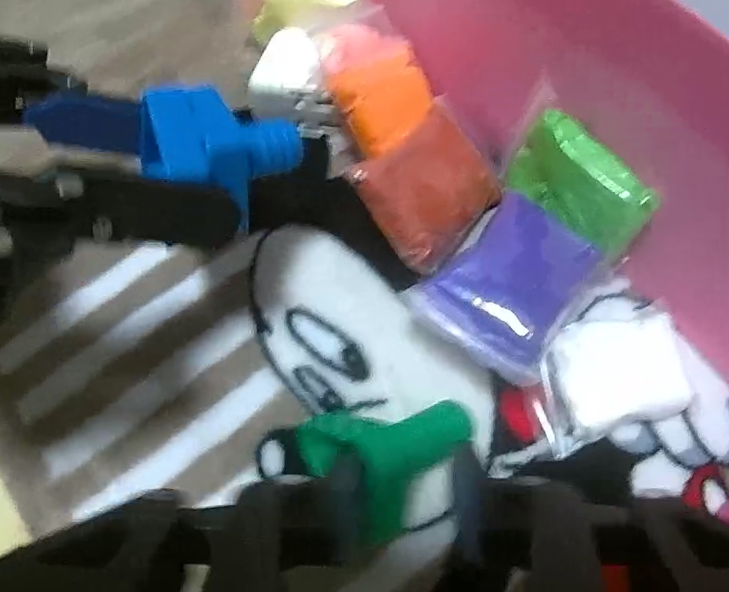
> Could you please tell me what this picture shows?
It shows colourful toy-like plastic pieces and small clear packets of coloured material lying on a cartoon-printed fabric, with dark gripper parts at the edges.
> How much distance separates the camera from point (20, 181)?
10.7 centimeters
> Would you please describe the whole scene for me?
A fabric with brown and white stripes and a black-outlined cartoon face covers the surface, and several clear packets in colours such as orange, brown, green, purple and white lie on it beside a large pink object. A blue plastic piece is near the dark mechanical parts on the left, and a green plastic piece is by the blurry dark parts at the bottom.
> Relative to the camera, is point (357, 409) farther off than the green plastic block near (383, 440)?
yes
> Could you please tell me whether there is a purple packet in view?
Yes, there is a purple packet in view.
